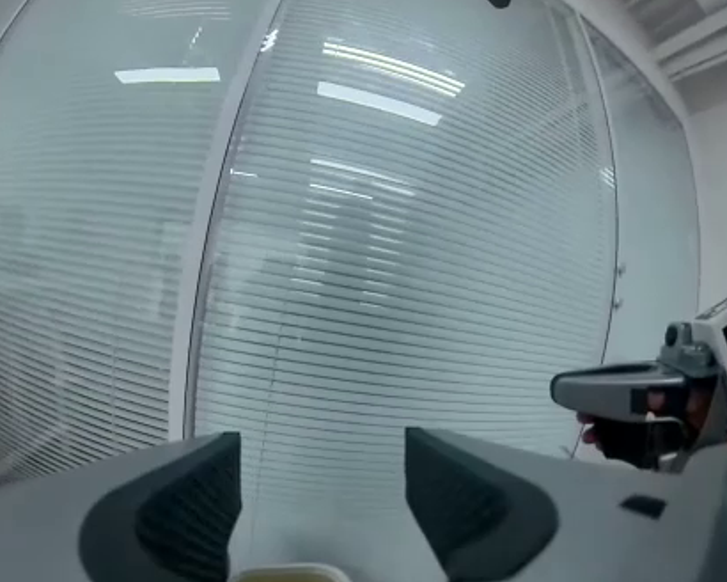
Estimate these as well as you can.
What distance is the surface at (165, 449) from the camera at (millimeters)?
The camera is 53mm from the surface at (165, 449).
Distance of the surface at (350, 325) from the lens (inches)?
17.3in or so.
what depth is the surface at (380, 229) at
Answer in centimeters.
Roughly 43.1cm.
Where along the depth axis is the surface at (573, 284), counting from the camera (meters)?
Its depth is about 0.540m.
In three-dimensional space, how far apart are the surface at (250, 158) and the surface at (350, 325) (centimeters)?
~31.2cm
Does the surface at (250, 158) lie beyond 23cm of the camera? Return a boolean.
True
